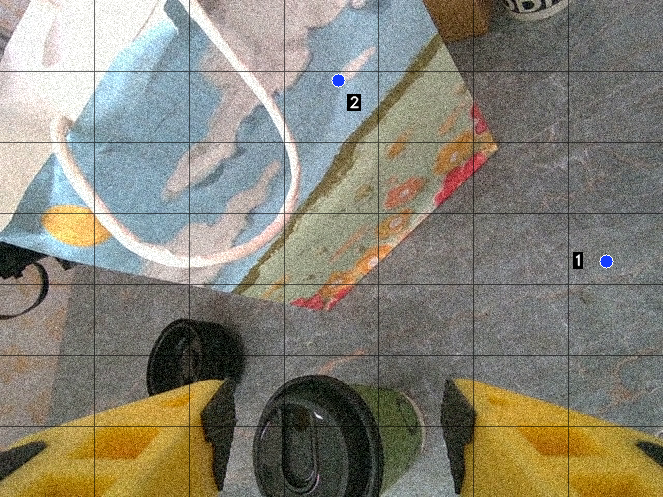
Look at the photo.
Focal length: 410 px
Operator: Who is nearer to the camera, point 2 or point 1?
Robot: Point 2.
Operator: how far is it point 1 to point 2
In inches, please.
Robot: 8.5 inches.
